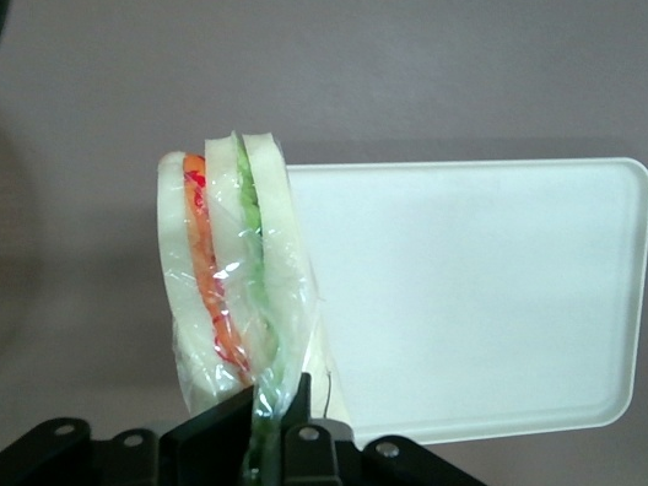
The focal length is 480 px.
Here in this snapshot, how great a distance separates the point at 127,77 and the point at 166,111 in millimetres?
39

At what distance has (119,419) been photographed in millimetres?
422

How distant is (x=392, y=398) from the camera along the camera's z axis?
45.5 cm

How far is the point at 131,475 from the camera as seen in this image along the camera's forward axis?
10.0 cm

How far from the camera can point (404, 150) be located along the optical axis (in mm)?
418

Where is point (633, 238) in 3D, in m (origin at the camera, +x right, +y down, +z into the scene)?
(0.300, -0.004, 0.464)

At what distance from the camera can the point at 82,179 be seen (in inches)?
15.11

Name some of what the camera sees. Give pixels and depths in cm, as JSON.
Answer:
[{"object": "cream tray", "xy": [495, 287], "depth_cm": 45.1}, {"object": "sandwich", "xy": [236, 273], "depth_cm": 15.2}]

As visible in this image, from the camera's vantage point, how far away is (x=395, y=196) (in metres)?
0.422

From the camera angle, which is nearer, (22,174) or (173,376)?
(22,174)

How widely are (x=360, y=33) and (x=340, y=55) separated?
0.080 ft

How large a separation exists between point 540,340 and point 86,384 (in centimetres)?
42.6

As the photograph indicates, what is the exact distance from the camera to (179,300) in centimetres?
15.1

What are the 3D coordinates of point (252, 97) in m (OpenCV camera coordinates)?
(-0.059, -0.120, 0.393)

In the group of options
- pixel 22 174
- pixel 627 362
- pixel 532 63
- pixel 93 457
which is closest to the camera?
pixel 93 457

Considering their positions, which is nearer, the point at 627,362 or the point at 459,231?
the point at 459,231

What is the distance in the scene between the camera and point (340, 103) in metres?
0.404

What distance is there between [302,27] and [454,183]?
0.187m
